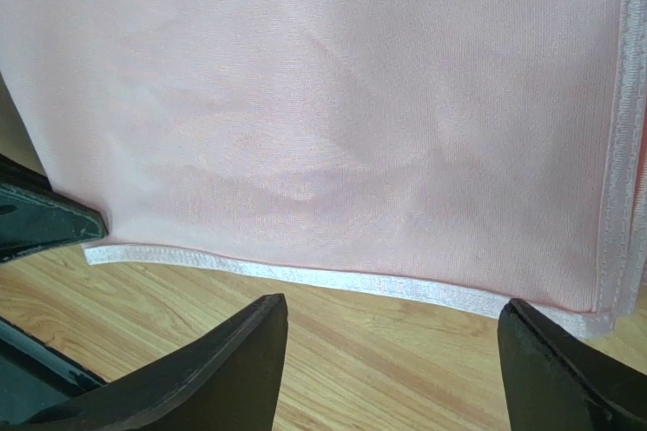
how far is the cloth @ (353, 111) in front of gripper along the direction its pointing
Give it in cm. 6.5 cm.
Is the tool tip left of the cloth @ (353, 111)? No.
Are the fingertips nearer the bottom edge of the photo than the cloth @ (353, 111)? Yes.
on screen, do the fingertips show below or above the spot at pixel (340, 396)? Above.
